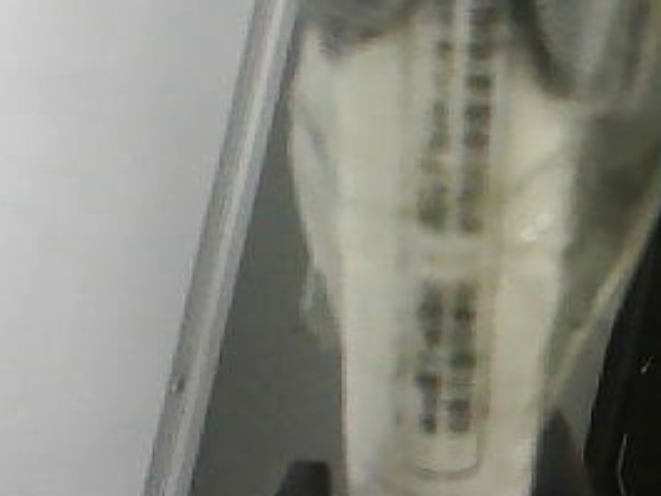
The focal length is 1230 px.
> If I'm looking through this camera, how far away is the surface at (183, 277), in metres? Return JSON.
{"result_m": 0.357}
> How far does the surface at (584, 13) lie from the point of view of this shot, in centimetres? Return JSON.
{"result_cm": 7.3}
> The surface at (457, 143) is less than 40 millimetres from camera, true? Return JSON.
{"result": false}
